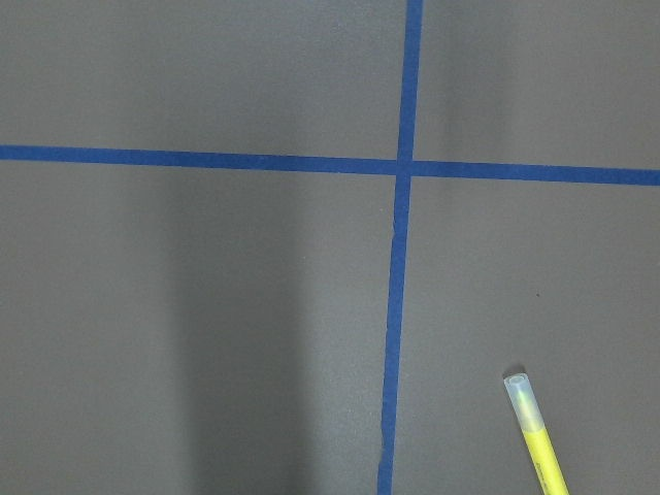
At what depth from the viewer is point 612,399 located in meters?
0.321

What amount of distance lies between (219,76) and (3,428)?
30.0 cm

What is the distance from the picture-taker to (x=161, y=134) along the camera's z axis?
31.8 cm

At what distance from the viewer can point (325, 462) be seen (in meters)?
0.337

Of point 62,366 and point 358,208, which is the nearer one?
point 358,208

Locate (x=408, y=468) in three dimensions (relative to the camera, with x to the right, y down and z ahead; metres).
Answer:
(0.055, 0.157, 0.334)

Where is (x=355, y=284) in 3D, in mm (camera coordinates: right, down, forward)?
(17, 26, 322)

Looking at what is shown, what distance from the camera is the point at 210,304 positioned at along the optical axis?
12.97 inches

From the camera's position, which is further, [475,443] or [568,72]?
[475,443]

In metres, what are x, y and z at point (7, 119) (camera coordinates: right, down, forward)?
(-0.220, -0.086, 0.323)

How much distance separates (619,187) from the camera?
305 millimetres

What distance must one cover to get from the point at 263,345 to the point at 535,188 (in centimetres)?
21.0

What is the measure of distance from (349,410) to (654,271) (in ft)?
0.731

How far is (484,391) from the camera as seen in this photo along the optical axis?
32.5 centimetres

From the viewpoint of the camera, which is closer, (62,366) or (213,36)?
(213,36)

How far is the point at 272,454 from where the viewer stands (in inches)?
13.35

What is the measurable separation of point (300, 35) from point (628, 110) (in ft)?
0.700

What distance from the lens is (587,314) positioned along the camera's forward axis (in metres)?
0.315

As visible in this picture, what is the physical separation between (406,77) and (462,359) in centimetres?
19.1

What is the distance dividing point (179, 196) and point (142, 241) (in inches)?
1.62

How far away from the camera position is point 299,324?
327 millimetres
